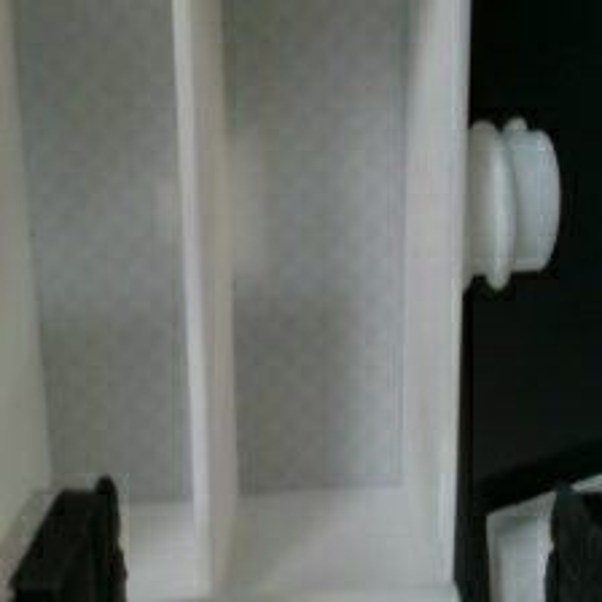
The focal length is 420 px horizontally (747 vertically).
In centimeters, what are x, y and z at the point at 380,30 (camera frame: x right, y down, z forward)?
(2.4, -4.8, 13.6)

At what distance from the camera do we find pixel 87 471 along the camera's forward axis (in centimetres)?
15.2

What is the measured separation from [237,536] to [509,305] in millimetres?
103

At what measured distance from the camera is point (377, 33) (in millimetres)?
136

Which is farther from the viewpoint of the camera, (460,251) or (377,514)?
(377,514)

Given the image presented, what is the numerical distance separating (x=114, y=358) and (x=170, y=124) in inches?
1.95

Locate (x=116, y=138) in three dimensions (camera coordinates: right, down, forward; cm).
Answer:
(-6.1, -2.9, 13.9)

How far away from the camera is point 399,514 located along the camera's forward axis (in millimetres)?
144

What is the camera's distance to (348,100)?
0.138m

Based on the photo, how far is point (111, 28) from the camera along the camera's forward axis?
0.135m

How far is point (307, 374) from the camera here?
14.9cm

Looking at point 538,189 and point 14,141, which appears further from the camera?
point 14,141

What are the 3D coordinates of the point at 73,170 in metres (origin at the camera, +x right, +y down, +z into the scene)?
(-0.076, -0.023, 0.140)

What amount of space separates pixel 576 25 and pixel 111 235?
0.514ft

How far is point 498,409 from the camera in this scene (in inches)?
5.98

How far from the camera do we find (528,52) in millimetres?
137

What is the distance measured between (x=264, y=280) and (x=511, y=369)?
8.9cm

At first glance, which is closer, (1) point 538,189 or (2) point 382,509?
(1) point 538,189

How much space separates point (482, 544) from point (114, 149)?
0.151 m

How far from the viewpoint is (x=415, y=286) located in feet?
0.447

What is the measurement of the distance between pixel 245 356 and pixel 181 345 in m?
0.022
